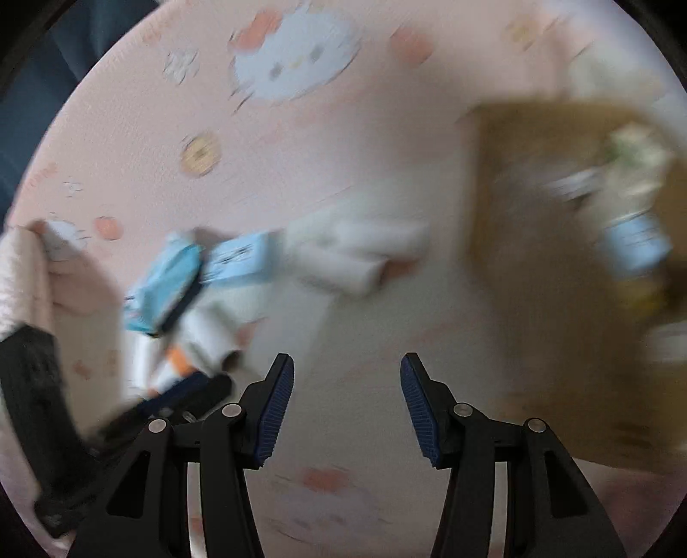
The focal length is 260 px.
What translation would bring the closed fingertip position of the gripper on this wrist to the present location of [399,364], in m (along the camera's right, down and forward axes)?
(0.058, 0.045, 0.138)

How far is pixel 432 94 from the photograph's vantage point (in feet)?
0.974

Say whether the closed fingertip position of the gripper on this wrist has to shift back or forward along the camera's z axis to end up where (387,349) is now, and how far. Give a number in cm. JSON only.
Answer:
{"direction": "forward", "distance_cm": 14.8}

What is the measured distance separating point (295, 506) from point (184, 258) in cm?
35.0

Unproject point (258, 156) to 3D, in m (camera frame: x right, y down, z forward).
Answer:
(-0.125, -0.193, 0.343)

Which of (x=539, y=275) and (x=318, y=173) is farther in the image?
(x=318, y=173)

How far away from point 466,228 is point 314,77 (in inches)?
11.29

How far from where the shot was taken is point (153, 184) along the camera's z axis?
323 millimetres

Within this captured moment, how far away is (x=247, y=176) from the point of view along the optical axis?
1.178ft

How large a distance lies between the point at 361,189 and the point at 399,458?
363 millimetres

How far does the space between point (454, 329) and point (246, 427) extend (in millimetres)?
246

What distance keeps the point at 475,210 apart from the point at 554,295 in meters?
0.153

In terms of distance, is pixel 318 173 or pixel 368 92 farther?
pixel 318 173

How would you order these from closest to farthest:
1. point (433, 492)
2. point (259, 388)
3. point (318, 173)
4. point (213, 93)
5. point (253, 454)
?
point (253, 454) → point (259, 388) → point (433, 492) → point (213, 93) → point (318, 173)

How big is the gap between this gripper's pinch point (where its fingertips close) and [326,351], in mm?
171

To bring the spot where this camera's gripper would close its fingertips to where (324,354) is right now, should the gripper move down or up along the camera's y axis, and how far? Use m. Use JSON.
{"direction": "down", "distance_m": 0.039}

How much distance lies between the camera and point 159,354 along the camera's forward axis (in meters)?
0.335

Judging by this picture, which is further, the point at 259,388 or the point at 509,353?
the point at 509,353

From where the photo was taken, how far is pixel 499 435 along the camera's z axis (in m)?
0.063

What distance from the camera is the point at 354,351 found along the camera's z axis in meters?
0.287

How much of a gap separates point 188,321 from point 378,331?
0.265 m

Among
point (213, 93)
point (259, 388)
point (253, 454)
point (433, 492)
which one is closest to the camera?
point (253, 454)

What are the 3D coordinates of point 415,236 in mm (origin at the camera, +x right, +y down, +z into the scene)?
(93, -66, 324)

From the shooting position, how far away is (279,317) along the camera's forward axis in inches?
12.91

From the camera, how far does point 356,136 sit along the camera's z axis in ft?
1.129

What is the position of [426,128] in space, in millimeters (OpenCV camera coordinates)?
(128, -246, 339)

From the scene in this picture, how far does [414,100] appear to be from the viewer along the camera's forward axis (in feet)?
0.998
